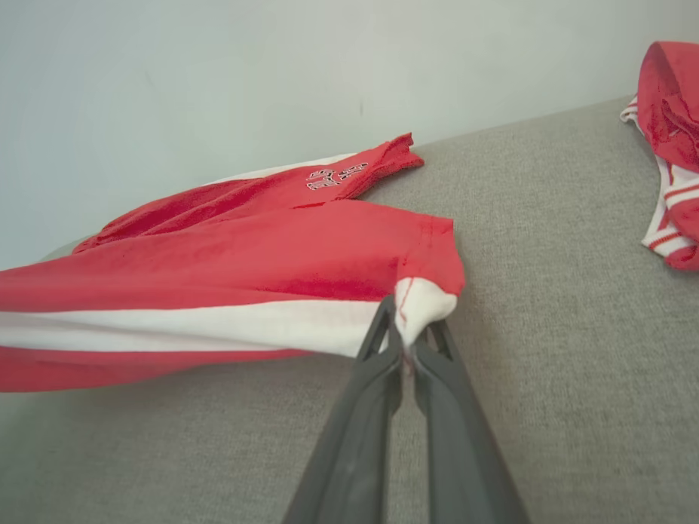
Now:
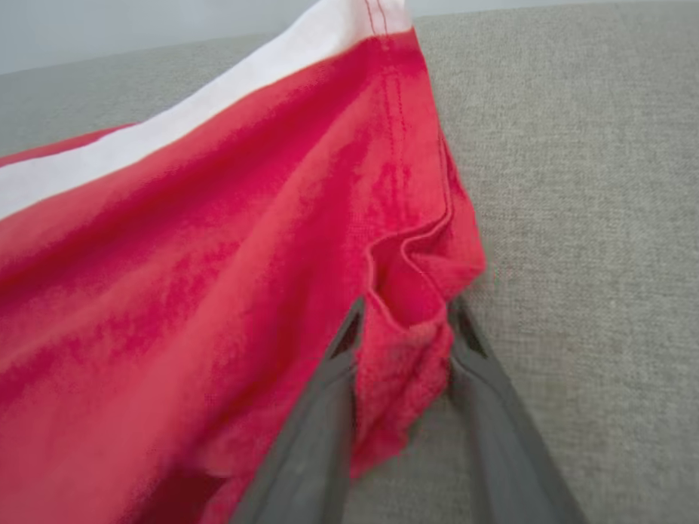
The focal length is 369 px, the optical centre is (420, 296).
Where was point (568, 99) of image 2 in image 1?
[437, 177]
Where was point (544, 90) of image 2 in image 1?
[427, 175]
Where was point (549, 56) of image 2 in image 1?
[434, 160]
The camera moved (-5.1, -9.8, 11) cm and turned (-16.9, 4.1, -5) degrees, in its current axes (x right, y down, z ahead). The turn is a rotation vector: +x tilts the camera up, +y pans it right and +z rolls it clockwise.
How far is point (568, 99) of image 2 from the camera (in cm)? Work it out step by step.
Same point in image 1: (437, 177)
Lens distortion: small
With the camera's turn undone = (437, 177) rotated by (16.9, -4.1, 5) degrees = (428, 41)
Shift in x = 428 − 568 = -140 px
Pixels from centre = 428 − 420 = 8 px
Depth = (focal length × move right − pixels from centre × move ahead) ÷ shift = (369 × (-5.1) − 8 × 11) ÷ (-140) = (-1881.9 − 88) ÷ (-140) = -1969.9 ÷ (-140) = 14.1 cm
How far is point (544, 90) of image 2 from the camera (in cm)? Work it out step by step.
Same point in image 1: (427, 175)
Lens distortion: small
With the camera's turn undone = (427, 175) rotated by (16.9, -4.1, 5) degrees = (417, 37)
Shift in x = 417 − 544 = -127 px
Pixels from centre = 417 − 420 = -3 px
Depth = (focal length × move right − pixels from centre × move ahead) ÷ shift = (369 × (-5.1) − (-3) × 11) ÷ (-127) = (-1881.9 − (-33)) ÷ (-127) = -1848.9 ÷ (-127) = 14.6 cm
